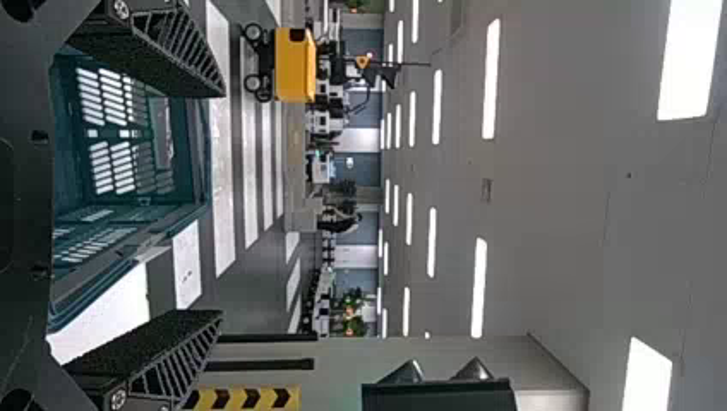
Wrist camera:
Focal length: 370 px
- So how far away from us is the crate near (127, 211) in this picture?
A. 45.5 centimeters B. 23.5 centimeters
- A. 45.5 centimeters
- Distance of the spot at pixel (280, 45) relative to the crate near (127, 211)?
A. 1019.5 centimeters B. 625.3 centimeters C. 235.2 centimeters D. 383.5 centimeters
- D. 383.5 centimeters
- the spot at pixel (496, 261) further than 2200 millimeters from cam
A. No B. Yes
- B. Yes
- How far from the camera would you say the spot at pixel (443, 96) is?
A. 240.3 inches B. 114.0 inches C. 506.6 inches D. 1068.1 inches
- A. 240.3 inches
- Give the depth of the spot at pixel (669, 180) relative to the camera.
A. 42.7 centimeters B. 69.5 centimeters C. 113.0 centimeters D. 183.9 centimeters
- D. 183.9 centimeters
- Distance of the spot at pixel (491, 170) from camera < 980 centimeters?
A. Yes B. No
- A. Yes
